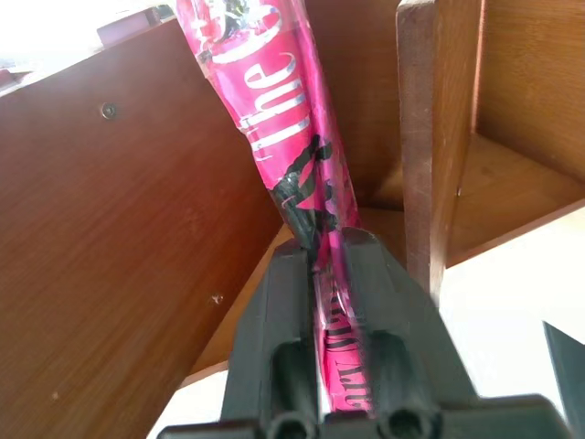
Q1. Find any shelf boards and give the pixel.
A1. x=120, y=238

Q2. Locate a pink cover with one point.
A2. x=284, y=120

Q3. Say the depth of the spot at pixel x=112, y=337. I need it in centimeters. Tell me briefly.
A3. About 18.0 cm.

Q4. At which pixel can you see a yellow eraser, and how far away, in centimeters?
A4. I can't spot any yellow eraser.

